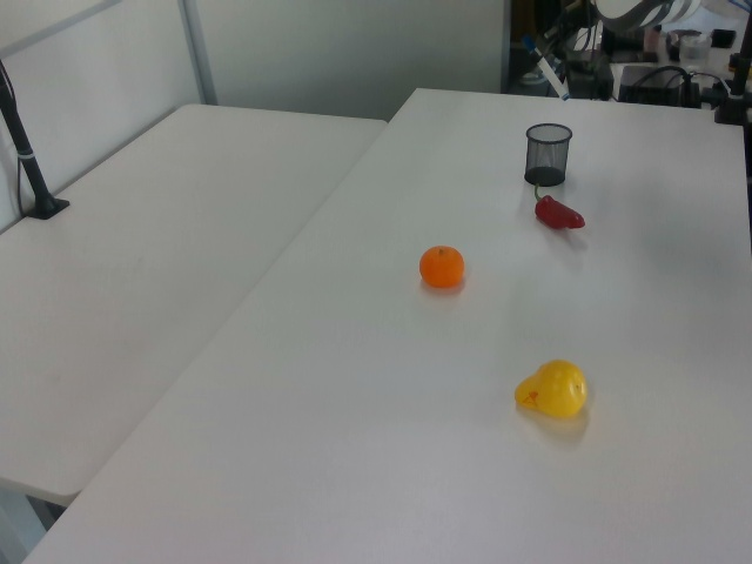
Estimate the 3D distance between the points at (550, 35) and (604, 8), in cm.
20.3
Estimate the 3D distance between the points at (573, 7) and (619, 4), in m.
0.193
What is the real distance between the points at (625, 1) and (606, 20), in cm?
4.2
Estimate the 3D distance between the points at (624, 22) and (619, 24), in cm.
0.7
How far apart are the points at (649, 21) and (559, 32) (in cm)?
21.8
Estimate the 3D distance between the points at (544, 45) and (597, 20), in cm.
9.6
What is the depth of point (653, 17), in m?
1.048
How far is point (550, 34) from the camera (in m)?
1.252
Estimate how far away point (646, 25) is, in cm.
106.5
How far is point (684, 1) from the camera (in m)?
1.064
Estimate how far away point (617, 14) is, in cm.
104.2
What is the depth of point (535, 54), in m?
1.338
